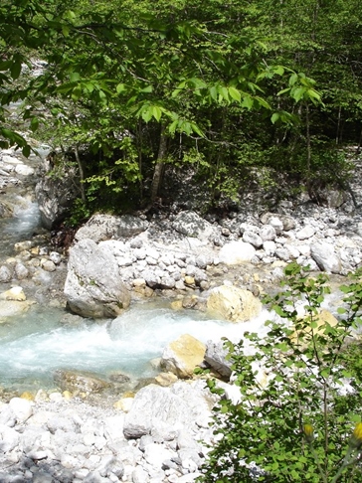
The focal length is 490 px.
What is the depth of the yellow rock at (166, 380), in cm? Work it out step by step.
Edges: (154, 379), (178, 379)
Physical size ≈ 33.7 cm
Size in the image = 178 - 154 = 24 px
Depth = focal length · physical size / size in the image = 490 · 33.7 / 24 = 688.0 cm
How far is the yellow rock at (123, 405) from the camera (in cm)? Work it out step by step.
Edges: (113, 404), (132, 404)
Physical size ≈ 24.3 cm
Size in the image = 132 - 113 = 19 px
Depth = focal length · physical size / size in the image = 490 · 24.3 / 19 = 626.7 cm
